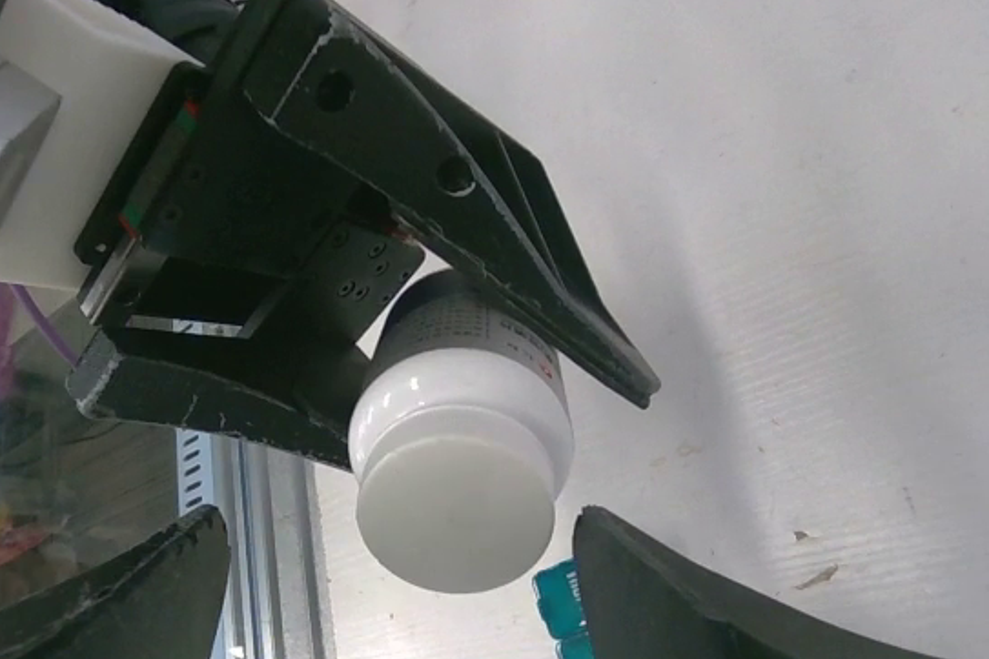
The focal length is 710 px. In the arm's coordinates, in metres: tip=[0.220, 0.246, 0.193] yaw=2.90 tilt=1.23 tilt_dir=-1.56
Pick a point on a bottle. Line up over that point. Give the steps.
Bottle: pixel (461, 426)
Spot straight below the gripper: (402, 520)
Gap right in the image ≈ 0.021 m
Gap up in the image ≈ 0.015 m
Image right, in the arm's axes = (cos(yaw), sin(yaw)) = (cos(2.90), sin(2.90)) = (-0.971, 0.239)
Image up, in the arm's axes = (-sin(yaw), cos(yaw)) = (-0.239, -0.971)
Move = gap right · image right + gap up · image up = 0.021 · (-0.971, 0.239) + 0.015 · (-0.239, -0.971) = (-0.024, -0.010) m
New position = tip + move = (0.220, 0.246) + (-0.024, -0.010) = (0.196, 0.236) m
Distance to move = √((-0.024)² + (-0.010)²) = 0.026 m
Lined up before moving (within 0.02 m)? 0.026 ≥ 0.02, so no
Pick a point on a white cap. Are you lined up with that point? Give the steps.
White cap: pixel (456, 499)
Spot straight below the gripper: (402, 520)
Gap right in the image ≈ 0.017 m
Gap up in the image ≈ 0.003 m
Image right, in the arm's axes = (cos(yaw), sin(yaw)) = (cos(2.90), sin(2.90)) = (-0.971, 0.239)
Image up, in the arm's axes = (-sin(yaw), cos(yaw)) = (-0.239, -0.971)
Move = gap right · image right + gap up · image up = 0.017 · (-0.971, 0.239) + 0.003 · (-0.239, -0.971) = (-0.017, 0.001) m
New position = tip + move = (0.220, 0.246) + (-0.017, 0.001) = (0.203, 0.247) m
Distance to move = √((-0.017)² + 0.001²) = 0.017 m
Lined up (within 0.02 m)? 0.017 < 0.02, so yes
